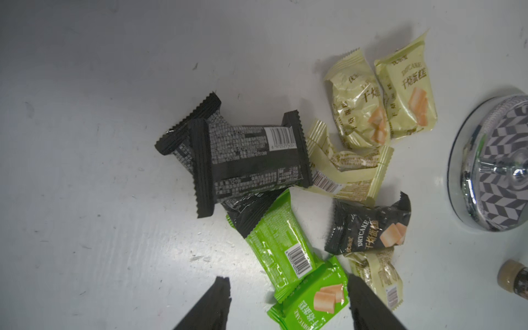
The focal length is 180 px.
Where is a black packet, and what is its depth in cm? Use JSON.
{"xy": [365, 228], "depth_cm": 17.5}
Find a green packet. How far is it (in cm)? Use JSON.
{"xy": [318, 299], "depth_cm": 18.2}
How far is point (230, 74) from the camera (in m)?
0.153
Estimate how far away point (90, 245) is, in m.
0.141
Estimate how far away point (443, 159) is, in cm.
22.1
